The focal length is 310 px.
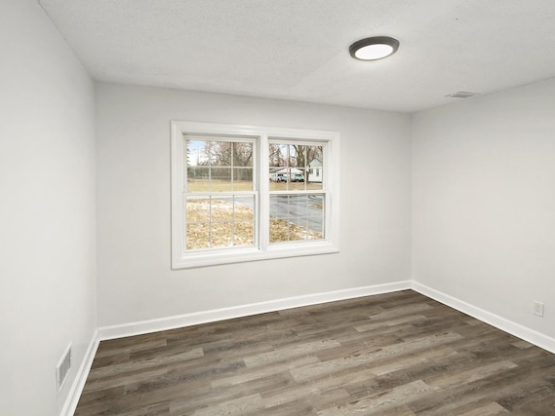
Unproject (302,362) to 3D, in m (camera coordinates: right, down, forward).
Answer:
(0.22, 1.32, 2.62)

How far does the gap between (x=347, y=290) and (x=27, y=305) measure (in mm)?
3389

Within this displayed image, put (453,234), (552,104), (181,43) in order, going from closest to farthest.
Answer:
(181,43) → (552,104) → (453,234)

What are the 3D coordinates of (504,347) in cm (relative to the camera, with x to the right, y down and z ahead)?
(211, 130, 286)

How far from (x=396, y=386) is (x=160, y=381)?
180cm

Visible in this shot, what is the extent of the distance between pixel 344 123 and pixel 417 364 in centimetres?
276

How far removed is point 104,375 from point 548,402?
3.27 metres

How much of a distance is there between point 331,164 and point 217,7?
2529 mm

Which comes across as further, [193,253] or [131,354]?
[193,253]

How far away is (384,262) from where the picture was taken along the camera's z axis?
425cm

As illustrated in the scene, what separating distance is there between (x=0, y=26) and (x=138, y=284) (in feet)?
7.99

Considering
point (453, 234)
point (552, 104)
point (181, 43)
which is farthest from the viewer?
point (453, 234)

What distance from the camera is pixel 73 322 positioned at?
2.19m

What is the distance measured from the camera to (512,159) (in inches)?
122

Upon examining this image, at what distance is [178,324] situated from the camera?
3.28 metres

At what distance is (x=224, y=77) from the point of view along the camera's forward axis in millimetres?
2811

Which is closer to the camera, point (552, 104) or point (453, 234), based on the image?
point (552, 104)

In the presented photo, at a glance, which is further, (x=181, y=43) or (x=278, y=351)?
(x=278, y=351)

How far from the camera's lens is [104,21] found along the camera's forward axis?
188 centimetres

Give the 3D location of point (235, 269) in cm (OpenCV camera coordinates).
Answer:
(-47, 69, 349)

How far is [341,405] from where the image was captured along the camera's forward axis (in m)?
2.12

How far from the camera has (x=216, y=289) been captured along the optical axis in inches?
135

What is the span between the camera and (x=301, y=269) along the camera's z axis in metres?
3.81
